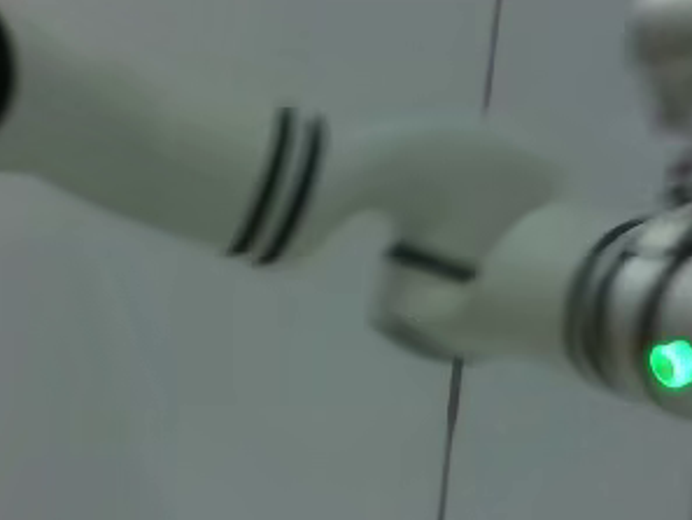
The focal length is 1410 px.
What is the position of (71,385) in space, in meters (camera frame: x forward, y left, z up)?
(0.760, 0.149, -0.068)

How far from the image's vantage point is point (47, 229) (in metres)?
0.75

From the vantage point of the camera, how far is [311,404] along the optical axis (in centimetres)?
76.6

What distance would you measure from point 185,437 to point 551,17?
0.978 feet

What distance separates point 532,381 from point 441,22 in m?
0.20

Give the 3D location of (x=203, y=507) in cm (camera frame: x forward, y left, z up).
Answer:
(77.0, 7.9, -13.6)

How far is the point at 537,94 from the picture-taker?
0.76m

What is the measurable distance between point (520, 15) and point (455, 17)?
0.113ft

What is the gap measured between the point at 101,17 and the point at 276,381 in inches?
8.36

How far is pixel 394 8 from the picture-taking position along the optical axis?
2.477ft

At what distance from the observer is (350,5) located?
75.5 centimetres

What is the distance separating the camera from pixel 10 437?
763 mm

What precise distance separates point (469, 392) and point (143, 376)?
179 millimetres

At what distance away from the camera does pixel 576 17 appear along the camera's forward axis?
76.1 cm

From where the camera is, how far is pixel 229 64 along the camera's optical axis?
0.76 meters

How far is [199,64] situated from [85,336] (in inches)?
6.19

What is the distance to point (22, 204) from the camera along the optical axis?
2.439 feet

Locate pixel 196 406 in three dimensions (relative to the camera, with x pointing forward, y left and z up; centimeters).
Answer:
(76.4, 8.1, -8.0)
